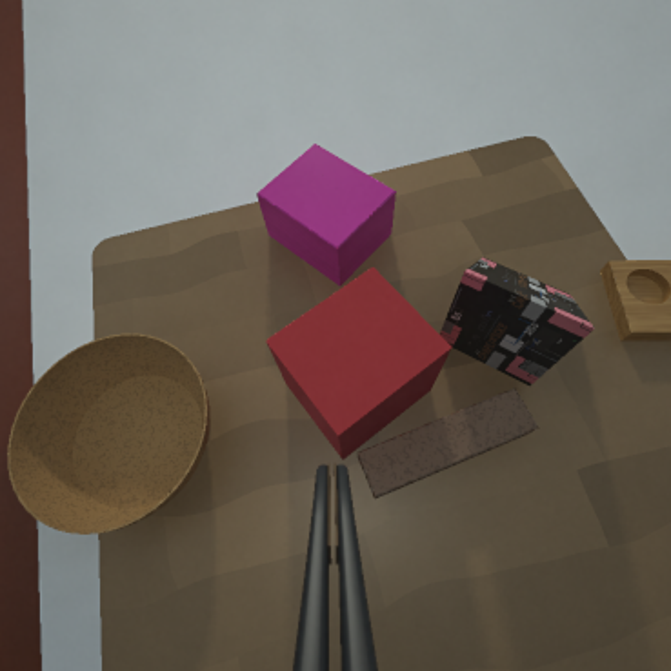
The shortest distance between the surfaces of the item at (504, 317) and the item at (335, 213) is 6.5 centimetres.
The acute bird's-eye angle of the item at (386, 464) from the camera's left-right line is 21 degrees.
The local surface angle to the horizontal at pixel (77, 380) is 69 degrees.
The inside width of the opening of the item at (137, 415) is 10.4 centimetres.
